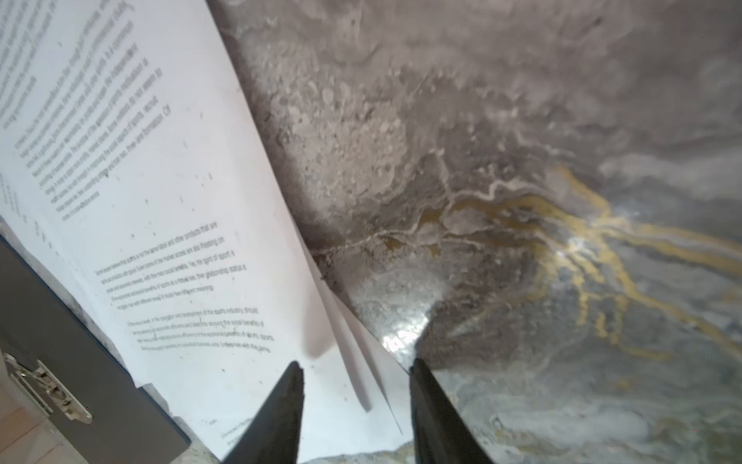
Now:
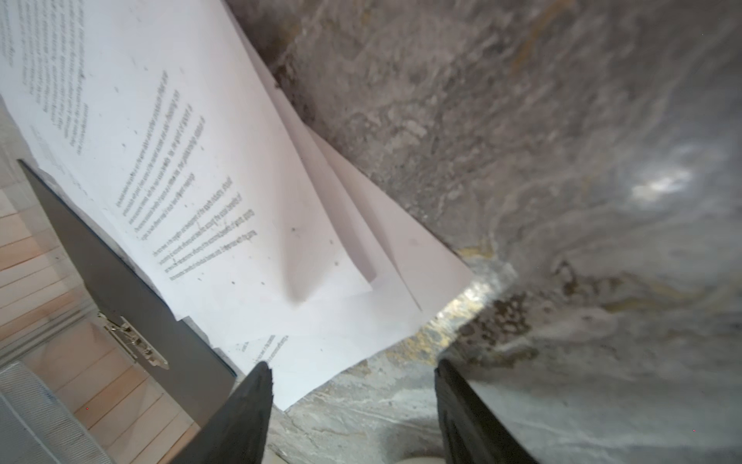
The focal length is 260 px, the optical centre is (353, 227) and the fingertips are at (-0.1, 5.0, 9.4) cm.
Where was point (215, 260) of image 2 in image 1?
[209, 349]
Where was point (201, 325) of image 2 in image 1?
[163, 393]
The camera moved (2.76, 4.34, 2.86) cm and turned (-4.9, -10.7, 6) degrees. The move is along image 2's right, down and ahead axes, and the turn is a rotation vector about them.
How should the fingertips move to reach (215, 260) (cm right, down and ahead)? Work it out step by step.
Same point in image 1: (209, 349)
Lens distortion: small
Corrected for the turn = (209, 349) rotated by (4.9, 10.7, -6) degrees = (281, 325)
Parallax in x = 281 - 215 = 66 px
Pixels from centre = 281 - 353 = -72 px
Depth = (focal length * move right - pixels from centre * move ahead) / parallax = (260 * 2.76 - (-72) * 2.86) / 66 = (717.6 - (-205.92)) / 66 = 923.52 / 66 = 14.0 cm
Right of the camera = (x - centre x) * depth / focal length = (215 - 353) * 14.0 / 260 = -7.4 cm
Down from the camera = (y - centre y) * depth / focal length = (260 - 227) * 14.0 / 260 = 1.8 cm
Offset = (right, down, depth) - fingertips = (-7.4, 1.8, 14.0) - (-0.1, 5.0, 9.4) = (-7.3, -3.2, 4.6) cm
Would closing now pinch that exact spot? no
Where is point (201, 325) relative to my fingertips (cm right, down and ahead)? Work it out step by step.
Same point in image 1: (163, 393)
Lens distortion: small
Corrected for the turn = (163, 393) rotated by (4.9, 10.7, -6) degrees = (250, 363)
Parallax in x = 250 - 201 = 49 px
Pixels from centre = 250 - 353 = -103 px
Depth = (focal length * move right - pixels from centre * move ahead) / parallax = (260 * 2.76 - (-103) * 2.86) / 49 = (717.6 - (-294.58)) / 49 = 1012.18 / 49 = 20.7 cm
Right of the camera ≈ -12.1 cm
Down from the camera ≈ 7.3 cm
Offset = (right, down, depth) - fingertips = (-12.1, 7.3, 20.7) - (-0.1, 5.0, 9.4) = (-12.0, 2.3, 11.3) cm
Would closing now pinch that exact spot? no
